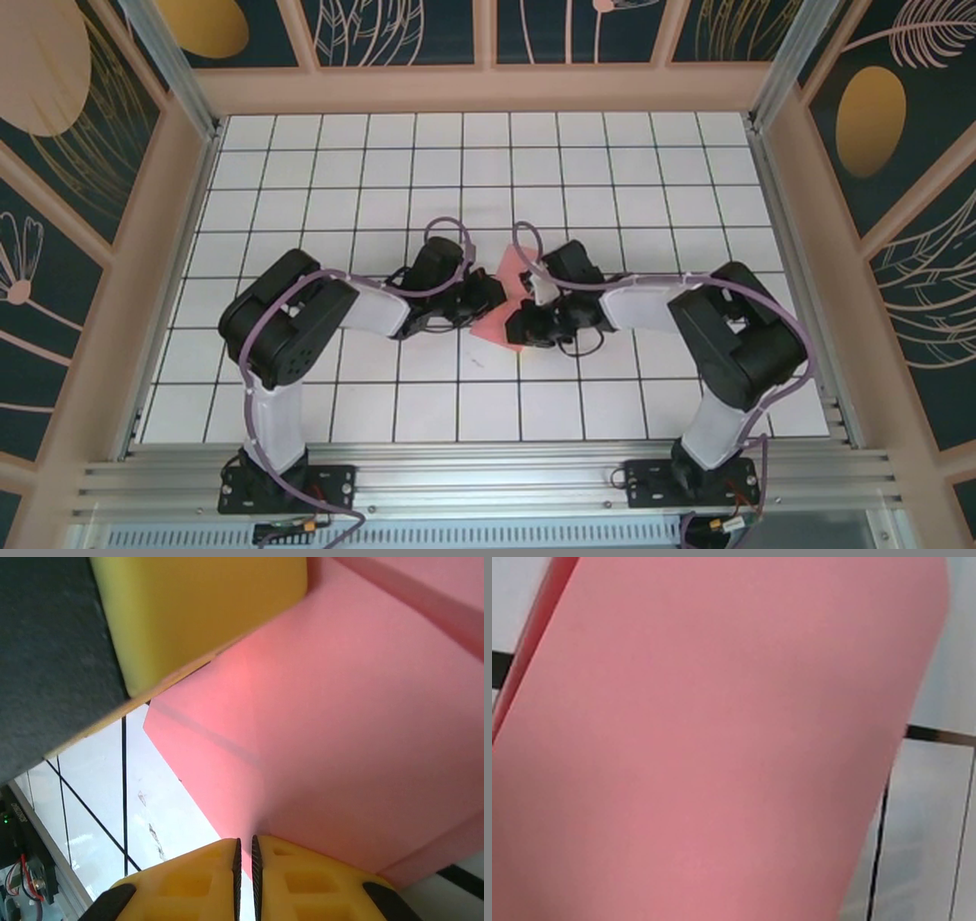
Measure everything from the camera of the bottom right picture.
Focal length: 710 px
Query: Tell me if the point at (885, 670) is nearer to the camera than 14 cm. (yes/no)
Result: No.
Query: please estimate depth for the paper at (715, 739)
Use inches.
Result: About 4 in.
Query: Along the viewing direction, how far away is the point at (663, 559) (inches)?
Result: About 4 in.
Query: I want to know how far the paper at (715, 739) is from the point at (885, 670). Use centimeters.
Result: About 8 cm.
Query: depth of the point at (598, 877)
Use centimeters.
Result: About 9 cm.
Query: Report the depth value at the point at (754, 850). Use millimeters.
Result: About 129 mm.
